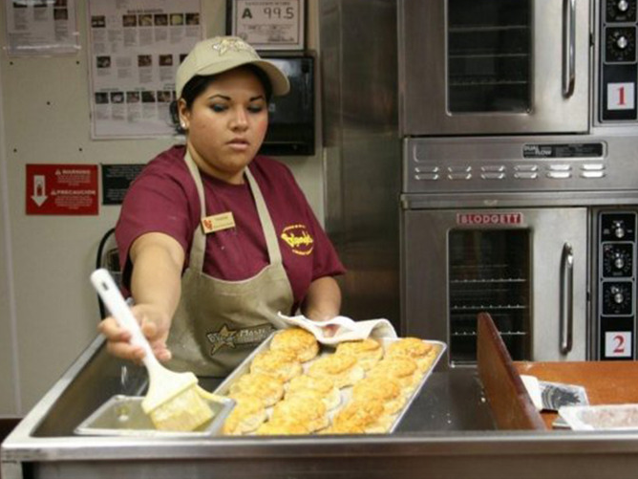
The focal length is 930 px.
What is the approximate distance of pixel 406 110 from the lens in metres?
2.93

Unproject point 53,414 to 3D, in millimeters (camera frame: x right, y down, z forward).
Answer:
(-380, 251, 1326)

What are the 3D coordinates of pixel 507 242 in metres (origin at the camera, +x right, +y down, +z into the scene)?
(0.62, 0.01, 3.07)

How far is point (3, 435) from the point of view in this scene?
398 cm

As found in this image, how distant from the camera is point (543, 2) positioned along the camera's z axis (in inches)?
114

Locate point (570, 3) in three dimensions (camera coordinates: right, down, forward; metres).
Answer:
(0.78, -0.73, 2.88)

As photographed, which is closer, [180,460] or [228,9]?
[180,460]

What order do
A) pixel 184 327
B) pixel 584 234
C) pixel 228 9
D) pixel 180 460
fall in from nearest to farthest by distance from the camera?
pixel 180 460 → pixel 184 327 → pixel 584 234 → pixel 228 9

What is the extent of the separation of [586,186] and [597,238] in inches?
6.9

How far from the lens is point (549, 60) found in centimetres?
294

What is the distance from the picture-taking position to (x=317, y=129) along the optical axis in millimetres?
3808

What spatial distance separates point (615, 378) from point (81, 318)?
2.57 m

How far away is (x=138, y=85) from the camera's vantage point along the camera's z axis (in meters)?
3.79

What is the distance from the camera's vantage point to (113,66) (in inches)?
149

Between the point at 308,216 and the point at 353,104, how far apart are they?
1180 mm

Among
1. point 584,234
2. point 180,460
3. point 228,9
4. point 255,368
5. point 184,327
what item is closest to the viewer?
point 180,460

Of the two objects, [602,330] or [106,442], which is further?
[602,330]

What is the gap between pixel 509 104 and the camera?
9.82ft

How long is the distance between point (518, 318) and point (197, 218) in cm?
140

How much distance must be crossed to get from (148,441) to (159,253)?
0.70 m

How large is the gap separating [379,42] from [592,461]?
2.24 metres

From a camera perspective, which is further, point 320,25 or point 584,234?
point 320,25

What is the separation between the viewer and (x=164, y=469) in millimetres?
1147
